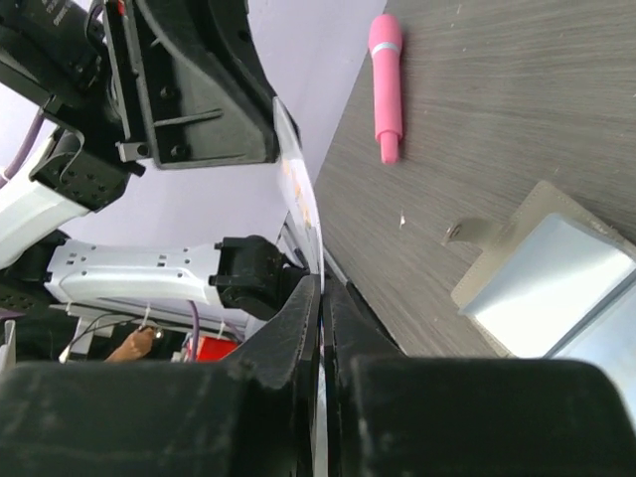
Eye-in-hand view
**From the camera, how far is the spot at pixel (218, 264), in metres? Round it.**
0.50 m

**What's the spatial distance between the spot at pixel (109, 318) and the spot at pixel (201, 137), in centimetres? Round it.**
69 cm

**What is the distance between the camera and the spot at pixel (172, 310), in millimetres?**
819 mm

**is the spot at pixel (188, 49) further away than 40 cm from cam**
No

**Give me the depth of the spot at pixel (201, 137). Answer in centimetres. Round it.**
21 cm

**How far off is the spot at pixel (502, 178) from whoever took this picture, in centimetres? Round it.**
34 cm

